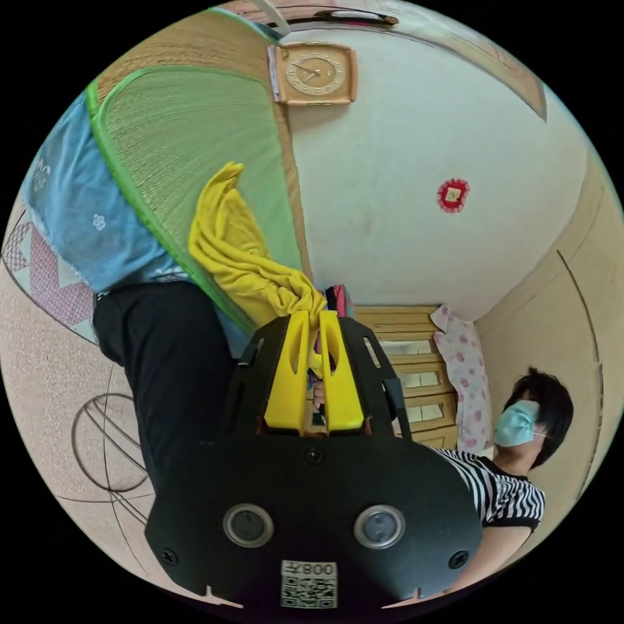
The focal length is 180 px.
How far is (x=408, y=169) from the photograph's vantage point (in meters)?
0.784

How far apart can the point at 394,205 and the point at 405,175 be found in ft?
0.753

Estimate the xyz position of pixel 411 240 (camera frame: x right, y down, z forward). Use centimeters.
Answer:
(77.5, -60.9, 127.7)

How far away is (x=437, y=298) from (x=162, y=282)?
8.180 ft

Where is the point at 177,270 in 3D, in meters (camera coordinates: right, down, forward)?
(-0.201, -0.067, 0.218)

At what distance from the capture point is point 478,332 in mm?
2412

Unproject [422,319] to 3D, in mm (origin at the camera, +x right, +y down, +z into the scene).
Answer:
(1326, 32, 2032)

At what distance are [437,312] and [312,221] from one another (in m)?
1.868

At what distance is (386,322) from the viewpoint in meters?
2.058

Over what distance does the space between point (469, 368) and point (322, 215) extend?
2223 millimetres

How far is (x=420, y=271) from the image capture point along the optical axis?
5.223 ft

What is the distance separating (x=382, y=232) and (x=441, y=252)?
0.612m

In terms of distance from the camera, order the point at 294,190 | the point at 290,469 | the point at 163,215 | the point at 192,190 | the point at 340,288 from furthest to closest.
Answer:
the point at 340,288 > the point at 294,190 > the point at 192,190 > the point at 163,215 > the point at 290,469

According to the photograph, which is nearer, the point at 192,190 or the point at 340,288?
the point at 192,190

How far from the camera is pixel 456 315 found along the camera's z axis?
2.306 metres

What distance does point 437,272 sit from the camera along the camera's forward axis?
1561 mm

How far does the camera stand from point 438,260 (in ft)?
4.681

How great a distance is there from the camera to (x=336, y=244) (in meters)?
1.391

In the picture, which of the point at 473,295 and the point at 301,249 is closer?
the point at 301,249

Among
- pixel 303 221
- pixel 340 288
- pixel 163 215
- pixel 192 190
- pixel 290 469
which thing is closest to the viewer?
pixel 290 469

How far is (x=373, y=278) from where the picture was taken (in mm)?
1754

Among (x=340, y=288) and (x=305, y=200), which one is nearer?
(x=305, y=200)

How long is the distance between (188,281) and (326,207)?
1124 mm
